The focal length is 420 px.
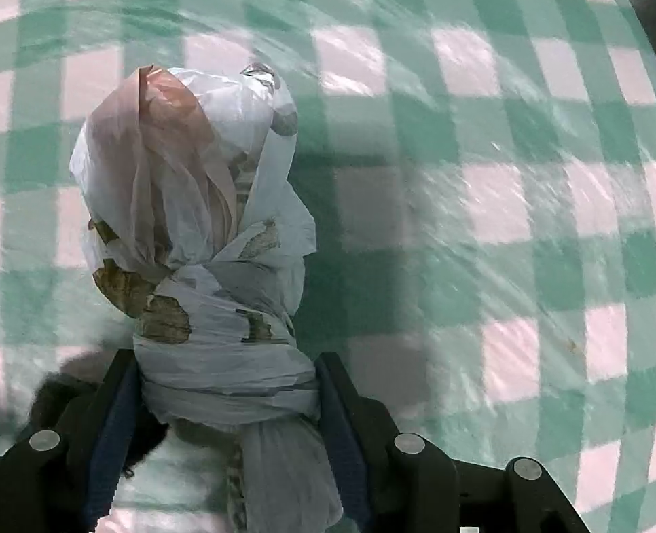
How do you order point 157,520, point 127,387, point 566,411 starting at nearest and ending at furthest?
1. point 127,387
2. point 157,520
3. point 566,411

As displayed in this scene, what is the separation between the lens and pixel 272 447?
0.330ft

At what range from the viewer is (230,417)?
9.6 centimetres

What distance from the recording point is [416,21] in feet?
0.588

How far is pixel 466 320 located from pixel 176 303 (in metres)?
0.123

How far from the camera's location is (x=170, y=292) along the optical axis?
98mm

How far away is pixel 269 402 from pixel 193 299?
0.032 m

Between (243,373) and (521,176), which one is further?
(521,176)

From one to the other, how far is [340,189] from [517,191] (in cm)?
8.5

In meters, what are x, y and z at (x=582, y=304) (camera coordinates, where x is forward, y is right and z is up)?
(0.177, 0.126, -0.018)

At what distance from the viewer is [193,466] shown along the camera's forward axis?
147mm

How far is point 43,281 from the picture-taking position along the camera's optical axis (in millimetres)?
147

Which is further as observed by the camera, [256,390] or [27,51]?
[27,51]

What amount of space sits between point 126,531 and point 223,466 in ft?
0.172

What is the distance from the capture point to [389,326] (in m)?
0.168

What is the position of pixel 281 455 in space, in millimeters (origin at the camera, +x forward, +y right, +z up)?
(101, -10, -49)

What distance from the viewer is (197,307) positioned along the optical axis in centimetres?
9.7

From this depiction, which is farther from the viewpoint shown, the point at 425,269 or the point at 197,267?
the point at 425,269

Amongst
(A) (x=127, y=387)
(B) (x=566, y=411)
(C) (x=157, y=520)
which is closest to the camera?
(A) (x=127, y=387)

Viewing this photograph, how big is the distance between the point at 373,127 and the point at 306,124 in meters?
0.030

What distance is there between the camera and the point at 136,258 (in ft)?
0.348

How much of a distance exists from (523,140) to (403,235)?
0.269ft

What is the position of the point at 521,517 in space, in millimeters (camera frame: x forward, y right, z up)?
(61, 38, -44)
